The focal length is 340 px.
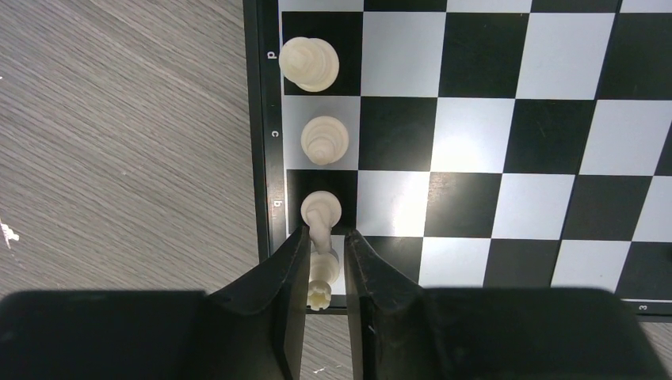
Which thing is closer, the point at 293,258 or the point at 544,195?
the point at 293,258

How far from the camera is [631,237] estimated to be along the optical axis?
0.156m

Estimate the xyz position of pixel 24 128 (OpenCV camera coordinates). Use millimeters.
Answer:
(-151, -32, 166)

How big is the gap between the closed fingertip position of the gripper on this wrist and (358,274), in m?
0.058

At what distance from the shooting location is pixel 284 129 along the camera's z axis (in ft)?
0.480

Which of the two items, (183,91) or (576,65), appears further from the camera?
(183,91)

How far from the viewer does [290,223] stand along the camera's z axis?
0.160 metres

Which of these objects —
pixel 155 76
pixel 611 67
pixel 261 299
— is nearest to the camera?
pixel 261 299

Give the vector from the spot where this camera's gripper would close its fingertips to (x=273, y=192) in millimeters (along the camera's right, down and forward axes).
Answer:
(-23, -19, 6)

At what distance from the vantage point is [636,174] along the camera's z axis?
0.482 ft

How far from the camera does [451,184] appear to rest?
15.1 centimetres

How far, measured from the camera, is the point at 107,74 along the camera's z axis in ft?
0.515

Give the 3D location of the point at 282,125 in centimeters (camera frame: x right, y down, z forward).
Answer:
(-2.1, -2.9, 14.6)

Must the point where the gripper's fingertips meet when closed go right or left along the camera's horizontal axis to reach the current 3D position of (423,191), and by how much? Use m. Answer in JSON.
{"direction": "right", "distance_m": 0.044}

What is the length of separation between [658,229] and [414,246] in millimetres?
110

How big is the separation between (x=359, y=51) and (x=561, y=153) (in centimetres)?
9.6

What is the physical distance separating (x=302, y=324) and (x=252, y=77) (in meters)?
0.098

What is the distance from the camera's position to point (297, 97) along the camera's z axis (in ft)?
0.465

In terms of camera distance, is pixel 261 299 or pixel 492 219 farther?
pixel 492 219

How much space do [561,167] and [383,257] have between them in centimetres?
8.7

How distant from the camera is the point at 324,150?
0.140m

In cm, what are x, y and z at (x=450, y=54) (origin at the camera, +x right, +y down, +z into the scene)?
(4.7, -5.5, 13.4)

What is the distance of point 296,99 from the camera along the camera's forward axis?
5.59 inches

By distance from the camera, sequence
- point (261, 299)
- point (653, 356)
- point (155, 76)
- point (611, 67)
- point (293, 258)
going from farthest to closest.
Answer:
point (155, 76) → point (611, 67) → point (293, 258) → point (261, 299) → point (653, 356)

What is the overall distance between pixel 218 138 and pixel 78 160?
0.242ft

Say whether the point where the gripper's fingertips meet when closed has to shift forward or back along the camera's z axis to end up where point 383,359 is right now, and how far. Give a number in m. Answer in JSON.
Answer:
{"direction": "back", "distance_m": 0.093}

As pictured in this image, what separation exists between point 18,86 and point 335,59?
0.152m
